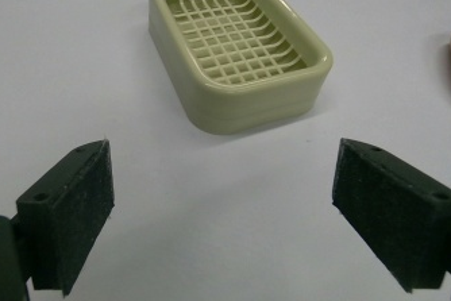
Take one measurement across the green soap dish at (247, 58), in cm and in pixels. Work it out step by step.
True size ~ 10.3 cm
Edges: (161, 55), (331, 55)
Apparent size = 331 - 161 = 170 px
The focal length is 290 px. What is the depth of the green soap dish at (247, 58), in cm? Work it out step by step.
Depth = focal length * true size / apparent size = 290 * 10.3 / 170 = 17.6 cm
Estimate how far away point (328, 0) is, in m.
0.26
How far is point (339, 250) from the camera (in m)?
0.13
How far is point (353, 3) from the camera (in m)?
0.26
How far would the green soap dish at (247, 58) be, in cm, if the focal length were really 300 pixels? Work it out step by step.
Depth = focal length * true size / apparent size = 300 * 10.3 / 170 = 18.2 cm
